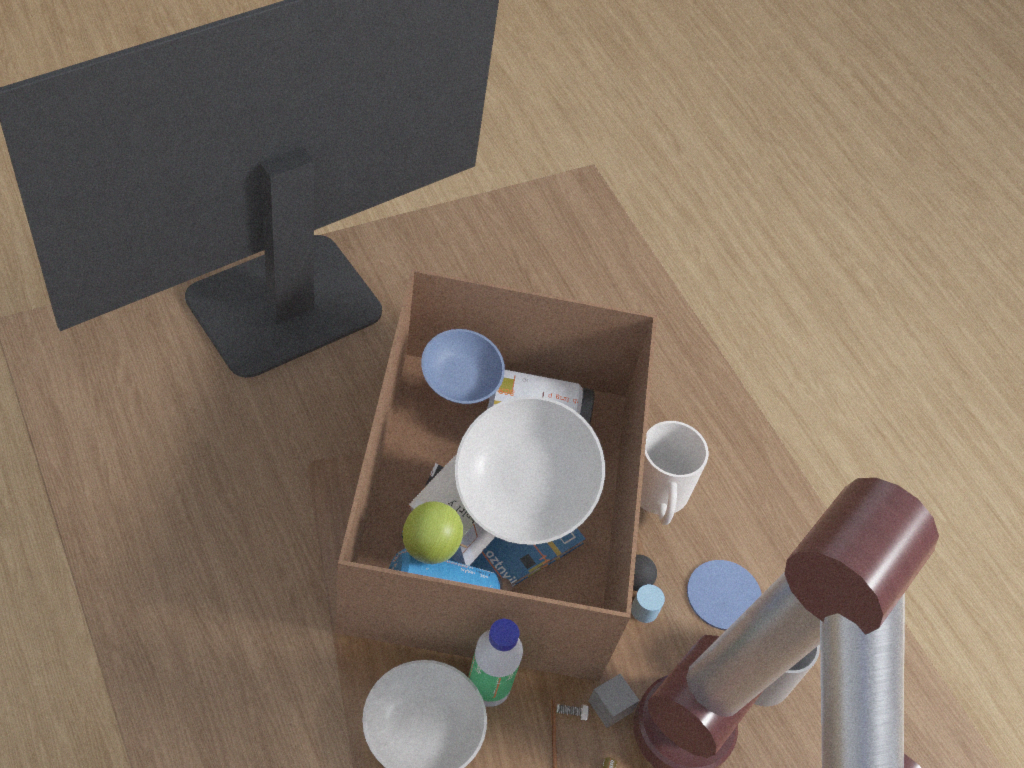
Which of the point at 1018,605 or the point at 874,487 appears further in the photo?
the point at 1018,605

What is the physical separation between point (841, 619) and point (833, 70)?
283.5 cm

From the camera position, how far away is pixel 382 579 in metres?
1.251

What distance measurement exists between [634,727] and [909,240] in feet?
6.994

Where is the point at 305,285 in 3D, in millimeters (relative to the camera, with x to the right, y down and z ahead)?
(-264, -126, 1570)

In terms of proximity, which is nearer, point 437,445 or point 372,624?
point 372,624

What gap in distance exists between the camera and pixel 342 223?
9.602 feet

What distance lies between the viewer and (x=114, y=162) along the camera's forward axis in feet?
4.147

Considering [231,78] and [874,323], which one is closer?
[231,78]

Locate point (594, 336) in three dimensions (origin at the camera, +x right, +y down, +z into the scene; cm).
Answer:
(10.2, -5.9, 152.0)

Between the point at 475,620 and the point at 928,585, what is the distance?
5.118 ft

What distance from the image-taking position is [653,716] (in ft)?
4.192

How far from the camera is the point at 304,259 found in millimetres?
1529

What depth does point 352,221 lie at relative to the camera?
9.627 feet

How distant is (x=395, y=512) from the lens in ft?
4.817

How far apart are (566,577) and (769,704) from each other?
26.9 centimetres

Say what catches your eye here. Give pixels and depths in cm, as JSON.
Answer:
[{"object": "mug", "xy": [671, 457], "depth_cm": 154.7}, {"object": "monitor", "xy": [245, 162], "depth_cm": 137.8}]

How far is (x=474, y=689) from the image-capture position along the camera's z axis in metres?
1.319
